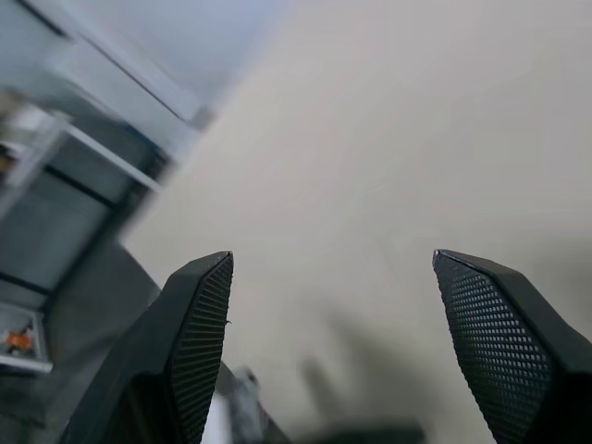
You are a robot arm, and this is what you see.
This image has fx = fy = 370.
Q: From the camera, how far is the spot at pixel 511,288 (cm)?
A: 7.1
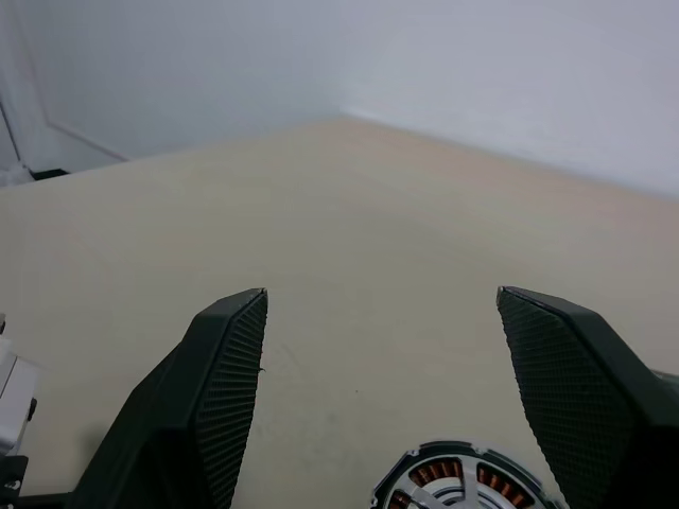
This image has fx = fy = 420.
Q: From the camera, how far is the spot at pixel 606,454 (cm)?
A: 6.4
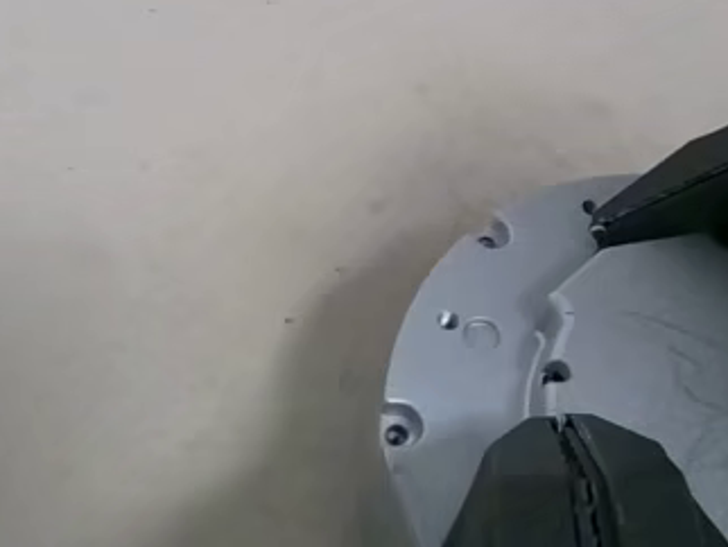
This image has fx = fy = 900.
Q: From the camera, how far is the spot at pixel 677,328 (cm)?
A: 12.3
